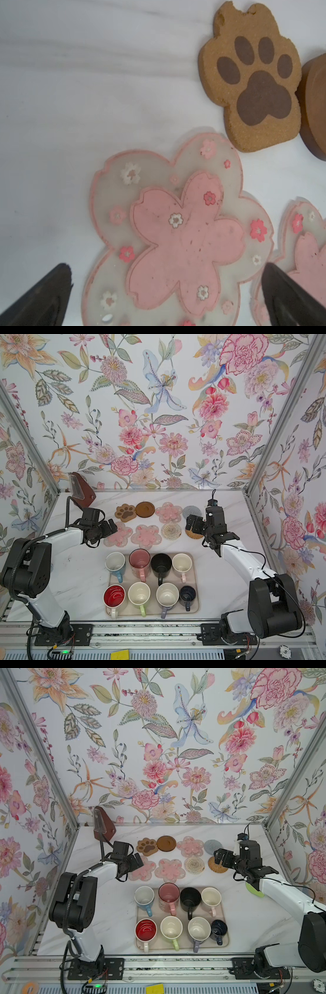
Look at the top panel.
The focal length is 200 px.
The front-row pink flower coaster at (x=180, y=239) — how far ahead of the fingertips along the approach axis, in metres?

about 0.045 metres

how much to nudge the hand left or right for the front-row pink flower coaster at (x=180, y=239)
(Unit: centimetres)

right: 1.1 centimetres

